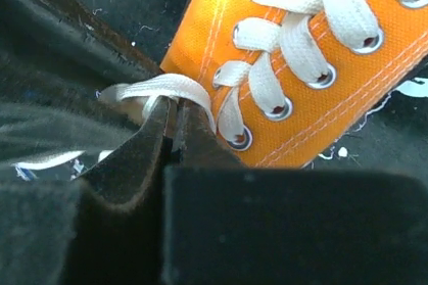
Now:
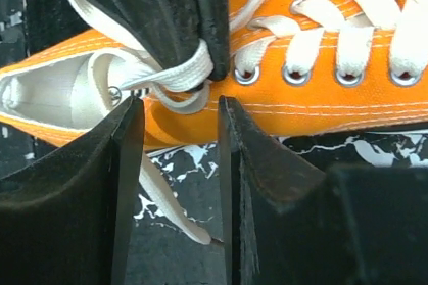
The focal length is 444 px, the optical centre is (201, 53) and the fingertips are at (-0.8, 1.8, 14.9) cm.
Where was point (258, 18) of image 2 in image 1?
[216, 73]
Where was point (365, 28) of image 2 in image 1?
[299, 25]
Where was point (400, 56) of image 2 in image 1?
[347, 31]
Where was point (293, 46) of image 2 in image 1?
[254, 88]
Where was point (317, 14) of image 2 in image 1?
[253, 40]
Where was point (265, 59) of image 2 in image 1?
[245, 115]
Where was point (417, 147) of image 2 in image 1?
out of view
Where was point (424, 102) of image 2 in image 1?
[408, 48]
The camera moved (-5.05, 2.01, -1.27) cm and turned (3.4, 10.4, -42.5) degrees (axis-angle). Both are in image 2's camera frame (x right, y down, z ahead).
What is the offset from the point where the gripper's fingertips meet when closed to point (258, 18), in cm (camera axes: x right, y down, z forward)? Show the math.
In image 1: (216, 73)
Lens distortion: small
Corrected for the turn = (216, 73) rotated by (-3.4, -10.4, 42.5) degrees = (115, 74)
Parallax in x = 115 − 258 = -143 px
Pixels from centre = 115 − 201 = -86 px
Depth = (focal length × move right − pixels from centre × move ahead) / parallax = (444 × (-5.05) − (-86) × (-1.27)) / (-143) = (-2242.2 − 109.22) / (-143) = -2351.42 / (-143) = 16.4 cm
Right of the camera = (x − centre x) × depth / focal length = (258 − 201) × 16.4 / 444 = 2.1 cm
Down from the camera = (y − centre y) × depth / focal length = (18 − 53) × 16.4 / 444 = -1.3 cm
Offset = (right, down, depth) − fingertips = (2.1, -1.3, 16.4) − (-0.8, 1.8, 14.9) = (2.9, -3.1, 1.5) cm
Between the fingers? no
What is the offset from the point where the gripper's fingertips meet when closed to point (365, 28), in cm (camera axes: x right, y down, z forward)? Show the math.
In image 1: (299, 25)
Lens distortion: small
Corrected for the turn = (299, 25) rotated by (-3.4, -10.4, 42.5) degrees = (208, 93)
Parallax in x = 208 − 365 = -157 px
Pixels from centre = 208 − 201 = 7 px
Depth = (focal length × move right − pixels from centre × move ahead) / parallax = (444 × (-5.05) − 7 × (-1.27)) / (-157) = (-2242.2 − (-8.89)) / (-157) = -2233.31 / (-157) = 14.2 cm
Right of the camera = (x − centre x) × depth / focal length = (365 − 201) × 14.2 / 444 = 5.2 cm
Down from the camera = (y − centre y) × depth / focal length = (28 − 53) × 14.2 / 444 = -0.8 cm
Offset = (right, down, depth) − fingertips = (5.2, -0.8, 14.2) − (-0.8, 1.8, 14.9) = (6.0, -2.6, -0.7) cm
Between the fingers? no
